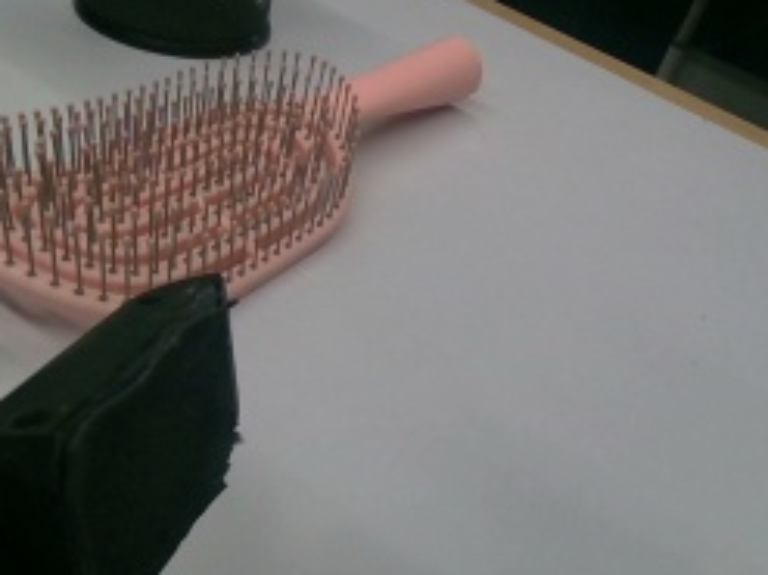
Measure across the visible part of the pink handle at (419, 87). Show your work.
Actual span ≈ 2.3 cm
Edge pixels: (410, 53), (425, 108)
Apparent span = √((425 - 410)² + (108 - 53)²) = 57 px
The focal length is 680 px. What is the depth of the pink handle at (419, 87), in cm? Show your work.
Depth = focal length × actual span / apparent span = 680 × 2.3 / 57 = 27.4 cm
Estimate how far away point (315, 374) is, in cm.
17.6
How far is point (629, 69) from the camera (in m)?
0.521
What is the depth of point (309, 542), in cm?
14.1
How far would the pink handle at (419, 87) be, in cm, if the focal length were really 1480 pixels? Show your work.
Depth = focal length × actual span / apparent span = 1480 × 2.3 / 57 = 59.7 cm
